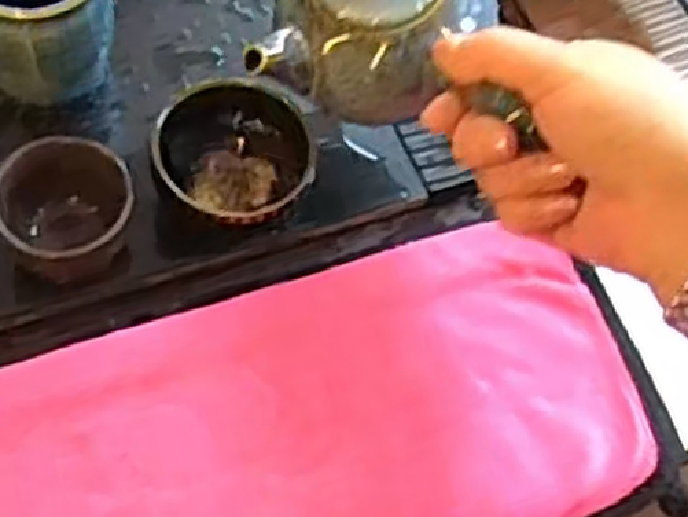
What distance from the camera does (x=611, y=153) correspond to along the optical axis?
1.158ft

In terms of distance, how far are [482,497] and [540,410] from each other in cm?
4.7

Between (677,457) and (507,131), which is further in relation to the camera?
(677,457)

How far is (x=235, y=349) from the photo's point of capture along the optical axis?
0.449 meters

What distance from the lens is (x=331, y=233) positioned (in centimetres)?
51.5

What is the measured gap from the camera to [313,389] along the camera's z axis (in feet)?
1.468

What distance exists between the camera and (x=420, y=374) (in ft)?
1.510

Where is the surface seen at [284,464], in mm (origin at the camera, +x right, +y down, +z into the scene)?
(-24, 83, 429)

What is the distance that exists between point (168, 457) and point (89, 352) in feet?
0.188

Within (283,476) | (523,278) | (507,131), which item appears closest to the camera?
(507,131)

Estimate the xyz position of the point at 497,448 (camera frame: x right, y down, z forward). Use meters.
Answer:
(0.063, 0.079, 0.451)

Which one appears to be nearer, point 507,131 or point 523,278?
point 507,131

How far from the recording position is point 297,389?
0.446 metres

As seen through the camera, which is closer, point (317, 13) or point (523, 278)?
point (317, 13)

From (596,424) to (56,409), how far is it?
226 mm

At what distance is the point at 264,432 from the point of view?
43.5 cm

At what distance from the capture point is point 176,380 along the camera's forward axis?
0.439m

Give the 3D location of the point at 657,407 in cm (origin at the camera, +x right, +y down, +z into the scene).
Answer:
(13.1, 6.3, 46.6)

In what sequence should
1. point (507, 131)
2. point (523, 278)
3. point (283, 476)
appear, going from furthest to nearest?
1. point (523, 278)
2. point (283, 476)
3. point (507, 131)

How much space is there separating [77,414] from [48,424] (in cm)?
1.2

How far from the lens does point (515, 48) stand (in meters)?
0.375

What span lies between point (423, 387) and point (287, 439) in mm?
64

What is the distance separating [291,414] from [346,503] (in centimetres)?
4.2
